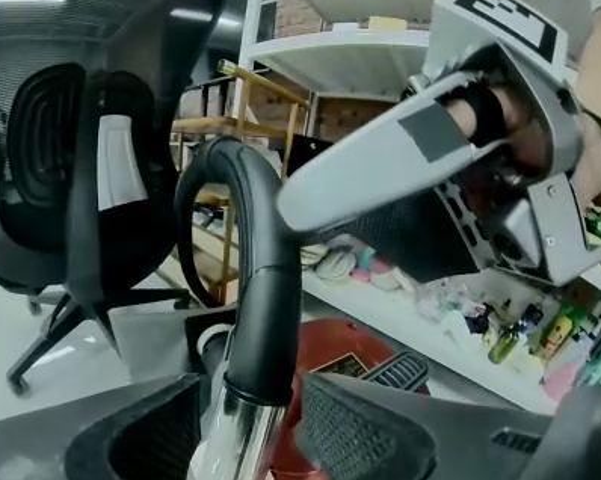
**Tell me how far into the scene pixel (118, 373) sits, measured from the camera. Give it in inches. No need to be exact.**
About 17 in

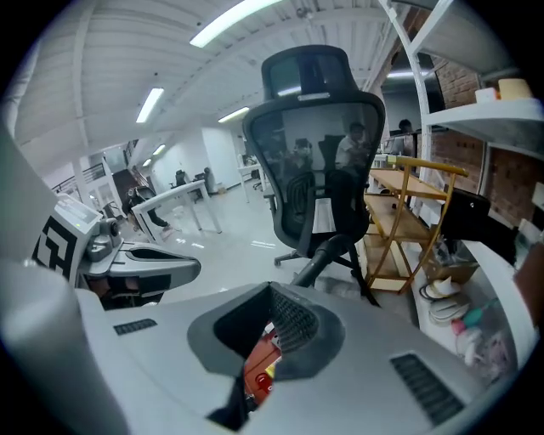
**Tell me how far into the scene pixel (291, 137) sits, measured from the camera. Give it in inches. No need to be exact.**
About 15 in

